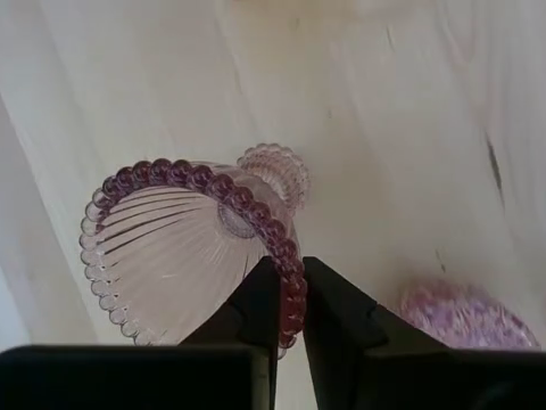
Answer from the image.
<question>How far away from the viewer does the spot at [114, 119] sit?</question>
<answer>The camera's distance to the spot at [114, 119] comes out to 20.5 cm.</answer>
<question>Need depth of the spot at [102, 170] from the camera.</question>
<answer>The camera is separated from the spot at [102, 170] by 20.8 cm.</answer>
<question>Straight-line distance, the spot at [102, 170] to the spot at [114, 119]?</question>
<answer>The segment joining the spot at [102, 170] and the spot at [114, 119] has a length of 3.0 cm.</answer>
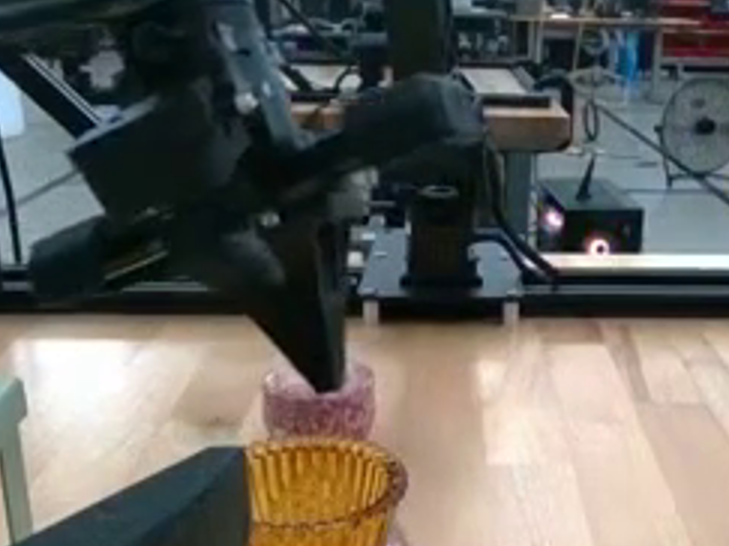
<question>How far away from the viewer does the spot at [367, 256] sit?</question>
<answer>The camera's distance to the spot at [367, 256] comes out to 86.1 cm.</answer>
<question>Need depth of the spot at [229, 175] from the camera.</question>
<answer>The camera is separated from the spot at [229, 175] by 35.1 cm.</answer>
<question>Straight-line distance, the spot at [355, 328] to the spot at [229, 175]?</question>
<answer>The segment joining the spot at [355, 328] and the spot at [229, 175] has a length of 39.7 cm.</answer>
